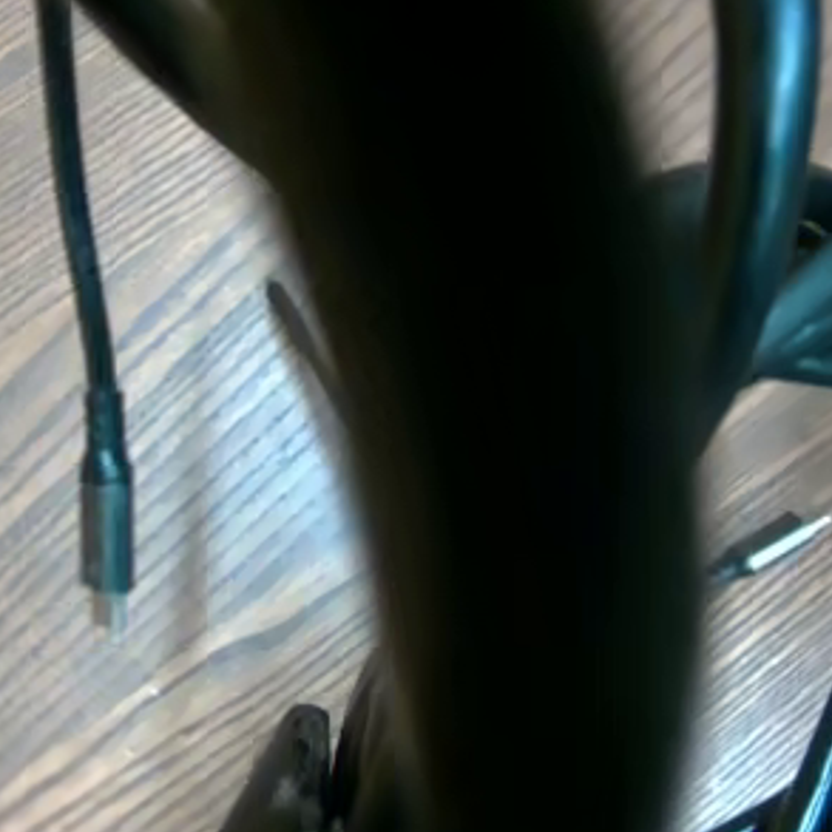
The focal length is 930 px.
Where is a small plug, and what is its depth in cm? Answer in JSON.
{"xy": [109, 515], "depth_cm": 29.9}
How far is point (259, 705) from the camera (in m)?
0.287
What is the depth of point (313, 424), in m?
0.306
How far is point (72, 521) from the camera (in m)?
0.298
